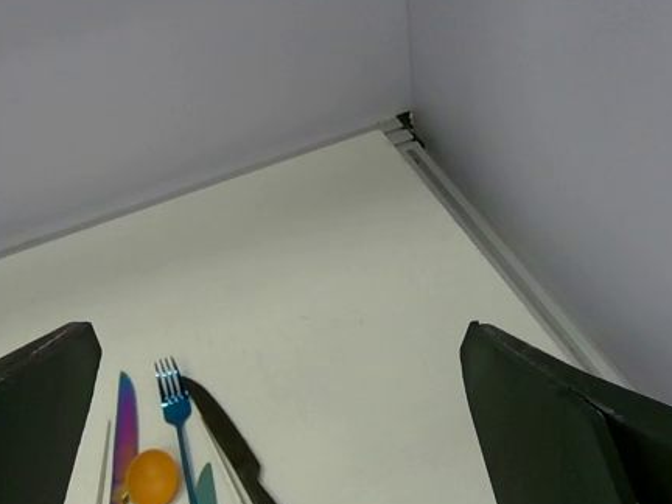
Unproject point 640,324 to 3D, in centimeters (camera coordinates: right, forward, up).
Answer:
(22.6, 48.0, -5.4)

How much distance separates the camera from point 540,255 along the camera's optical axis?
58.8cm

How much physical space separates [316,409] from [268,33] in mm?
402

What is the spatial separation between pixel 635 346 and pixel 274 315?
0.30 meters

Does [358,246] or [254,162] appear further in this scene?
[254,162]

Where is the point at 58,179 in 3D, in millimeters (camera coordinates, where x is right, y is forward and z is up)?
(-317, 672, 83)

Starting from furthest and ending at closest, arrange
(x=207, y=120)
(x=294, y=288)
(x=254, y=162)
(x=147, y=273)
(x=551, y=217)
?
(x=254, y=162), (x=207, y=120), (x=147, y=273), (x=294, y=288), (x=551, y=217)

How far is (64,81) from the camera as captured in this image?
23.91 inches

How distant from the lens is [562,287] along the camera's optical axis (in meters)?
0.57

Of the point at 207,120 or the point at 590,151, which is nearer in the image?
the point at 590,151

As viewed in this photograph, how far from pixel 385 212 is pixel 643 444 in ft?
1.88

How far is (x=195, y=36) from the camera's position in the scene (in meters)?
0.63

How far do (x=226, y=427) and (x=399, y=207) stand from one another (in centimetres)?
29.1

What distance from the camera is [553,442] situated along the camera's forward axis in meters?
0.10

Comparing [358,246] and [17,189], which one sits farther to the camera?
[17,189]

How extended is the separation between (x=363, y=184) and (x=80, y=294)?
32.6cm

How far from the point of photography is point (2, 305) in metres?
0.62

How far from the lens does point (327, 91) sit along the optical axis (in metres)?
0.73

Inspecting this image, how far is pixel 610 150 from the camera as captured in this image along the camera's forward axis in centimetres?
44.7

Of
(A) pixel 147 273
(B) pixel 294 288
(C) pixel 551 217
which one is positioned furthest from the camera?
(A) pixel 147 273

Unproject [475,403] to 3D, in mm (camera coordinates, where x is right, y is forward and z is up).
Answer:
(31, 142, -34)

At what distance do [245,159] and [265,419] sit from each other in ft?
1.18

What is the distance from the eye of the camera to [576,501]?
94 mm
